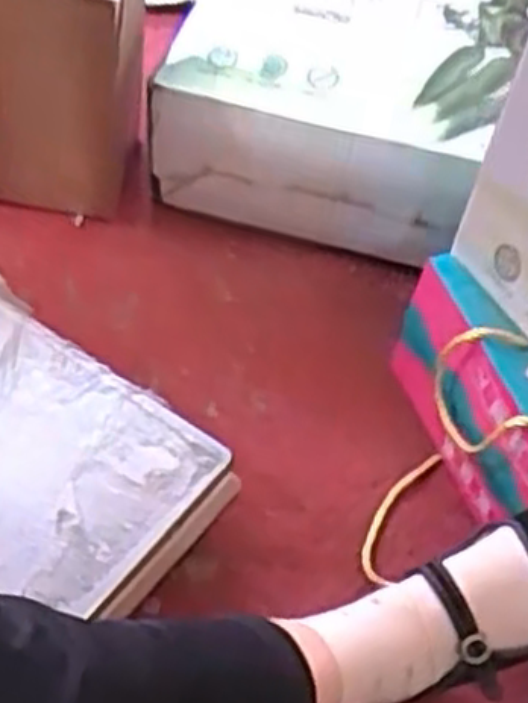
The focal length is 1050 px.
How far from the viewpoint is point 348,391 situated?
3.178ft

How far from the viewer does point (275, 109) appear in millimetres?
1017

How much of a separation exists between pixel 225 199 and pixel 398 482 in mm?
341

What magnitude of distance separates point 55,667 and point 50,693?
0.01 metres

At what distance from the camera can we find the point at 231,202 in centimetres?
106.6

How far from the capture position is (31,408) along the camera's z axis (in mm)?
796

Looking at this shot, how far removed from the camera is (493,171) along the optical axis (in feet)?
2.68

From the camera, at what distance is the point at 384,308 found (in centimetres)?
103.2

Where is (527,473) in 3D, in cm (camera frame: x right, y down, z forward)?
(19.1, 9.1, 78.6)

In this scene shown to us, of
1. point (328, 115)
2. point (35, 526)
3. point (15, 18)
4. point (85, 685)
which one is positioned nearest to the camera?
point (85, 685)

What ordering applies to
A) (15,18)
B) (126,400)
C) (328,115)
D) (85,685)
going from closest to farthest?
(85,685) < (126,400) < (15,18) < (328,115)

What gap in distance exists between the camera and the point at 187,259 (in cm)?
103.9

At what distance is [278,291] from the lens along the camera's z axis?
103.2 centimetres

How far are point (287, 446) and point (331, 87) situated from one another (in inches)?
12.86

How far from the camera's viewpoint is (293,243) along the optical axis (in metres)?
1.07

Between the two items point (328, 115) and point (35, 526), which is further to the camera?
point (328, 115)

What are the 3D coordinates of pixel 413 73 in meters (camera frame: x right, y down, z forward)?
(0.127, -0.238, 0.990)

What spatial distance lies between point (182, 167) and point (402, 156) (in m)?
0.22

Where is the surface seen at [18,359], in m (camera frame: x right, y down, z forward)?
(-0.192, 0.007, 0.819)

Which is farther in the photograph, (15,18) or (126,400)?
(15,18)

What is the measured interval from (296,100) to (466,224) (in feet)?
0.78

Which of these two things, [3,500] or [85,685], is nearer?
[85,685]

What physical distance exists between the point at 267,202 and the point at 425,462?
1.008ft
